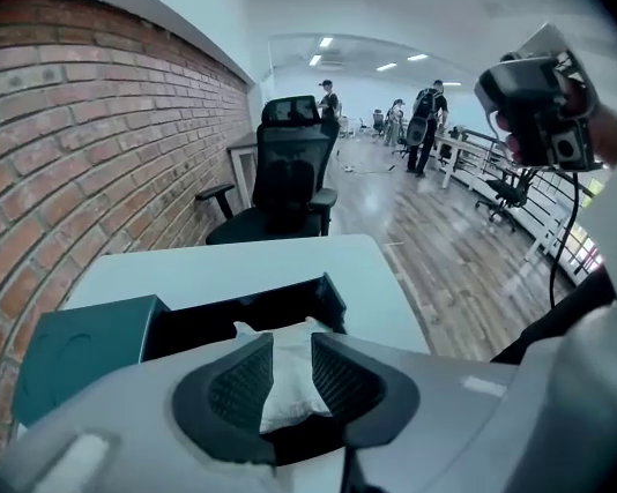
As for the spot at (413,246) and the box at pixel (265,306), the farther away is the spot at (413,246).
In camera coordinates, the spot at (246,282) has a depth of 21.6 cm.
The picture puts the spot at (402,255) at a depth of 133.4 cm.
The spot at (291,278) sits 22.2 cm from the camera.
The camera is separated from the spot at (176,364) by 5.6 cm.
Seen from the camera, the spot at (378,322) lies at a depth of 17.5 cm.
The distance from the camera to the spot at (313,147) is 92.2 cm.
